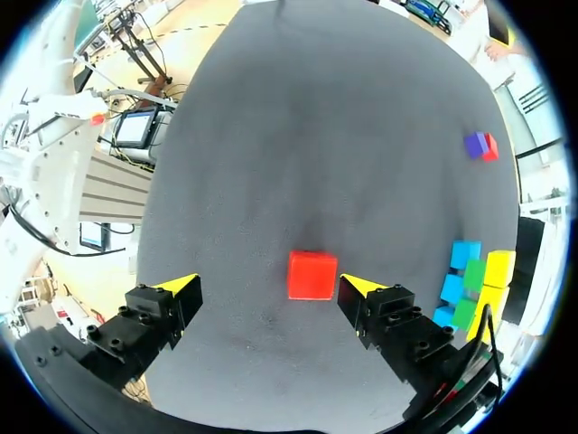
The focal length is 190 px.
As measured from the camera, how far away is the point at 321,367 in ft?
0.453

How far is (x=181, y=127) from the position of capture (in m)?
0.159

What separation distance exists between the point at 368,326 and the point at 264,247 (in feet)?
0.330

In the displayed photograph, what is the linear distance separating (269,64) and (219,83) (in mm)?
57

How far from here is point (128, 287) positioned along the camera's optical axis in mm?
867

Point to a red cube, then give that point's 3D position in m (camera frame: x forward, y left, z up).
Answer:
(312, 275), at (0.118, -0.023, -0.042)

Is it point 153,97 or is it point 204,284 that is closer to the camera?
point 204,284

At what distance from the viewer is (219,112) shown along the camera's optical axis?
0.522 ft

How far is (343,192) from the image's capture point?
0.495ft

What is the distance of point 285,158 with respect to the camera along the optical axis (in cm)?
15.4

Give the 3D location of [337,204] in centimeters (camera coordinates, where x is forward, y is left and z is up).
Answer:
(15.0, -4.9, 0.5)

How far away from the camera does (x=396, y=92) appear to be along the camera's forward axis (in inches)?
6.22

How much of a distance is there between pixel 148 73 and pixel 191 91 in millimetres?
1383

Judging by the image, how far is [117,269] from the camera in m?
0.860

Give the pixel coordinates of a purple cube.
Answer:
[474, 143]

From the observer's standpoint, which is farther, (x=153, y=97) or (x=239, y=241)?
(x=153, y=97)

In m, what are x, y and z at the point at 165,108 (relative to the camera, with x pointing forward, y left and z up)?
(0.652, 0.492, 0.454)

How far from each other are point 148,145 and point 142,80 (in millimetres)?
1055

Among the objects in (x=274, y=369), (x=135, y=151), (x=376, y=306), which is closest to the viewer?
(x=376, y=306)
